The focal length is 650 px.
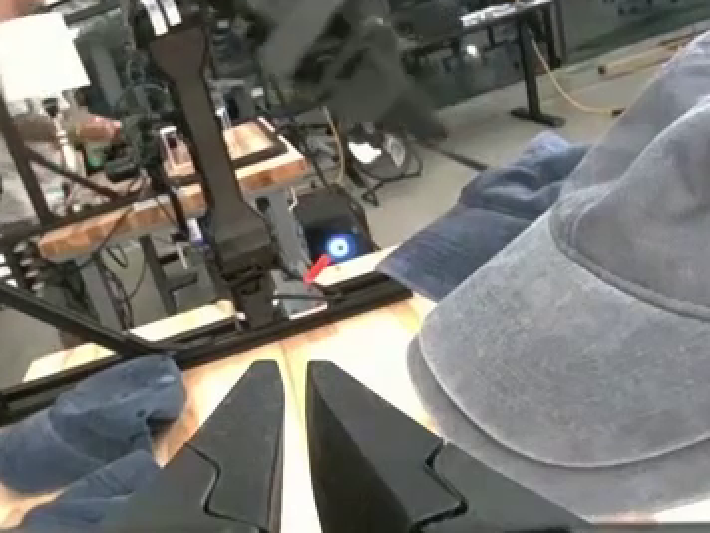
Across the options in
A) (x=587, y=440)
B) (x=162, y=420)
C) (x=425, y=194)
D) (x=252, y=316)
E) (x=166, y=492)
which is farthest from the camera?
(x=425, y=194)

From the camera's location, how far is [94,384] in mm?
654

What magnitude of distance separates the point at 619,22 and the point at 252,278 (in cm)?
462.9

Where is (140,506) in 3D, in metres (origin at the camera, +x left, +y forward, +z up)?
(0.020, 0.058, -0.023)

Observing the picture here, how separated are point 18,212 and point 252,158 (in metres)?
0.815

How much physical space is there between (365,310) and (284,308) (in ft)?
0.336

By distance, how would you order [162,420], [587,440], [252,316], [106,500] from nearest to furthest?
[587,440], [106,500], [162,420], [252,316]

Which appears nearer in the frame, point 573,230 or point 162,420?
point 573,230

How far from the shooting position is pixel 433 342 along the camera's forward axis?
0.288 metres

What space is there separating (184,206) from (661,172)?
1527 mm

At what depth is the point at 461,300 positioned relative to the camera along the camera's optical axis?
0.979ft

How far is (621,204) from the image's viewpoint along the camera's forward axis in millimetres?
257

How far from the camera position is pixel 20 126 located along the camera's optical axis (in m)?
1.835

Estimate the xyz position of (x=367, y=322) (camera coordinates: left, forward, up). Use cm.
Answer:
(-1.2, 78.2, -6.7)

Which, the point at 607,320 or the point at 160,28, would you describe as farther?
the point at 160,28

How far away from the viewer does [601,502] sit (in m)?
0.243

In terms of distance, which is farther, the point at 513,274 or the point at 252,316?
the point at 252,316

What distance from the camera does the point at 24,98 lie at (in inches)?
69.03

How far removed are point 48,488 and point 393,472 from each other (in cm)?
63.5

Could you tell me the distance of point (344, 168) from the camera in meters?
3.671

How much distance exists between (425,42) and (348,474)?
4027 millimetres

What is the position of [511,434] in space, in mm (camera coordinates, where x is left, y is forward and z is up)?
(-57, 253, -63)

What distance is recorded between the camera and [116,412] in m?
0.592
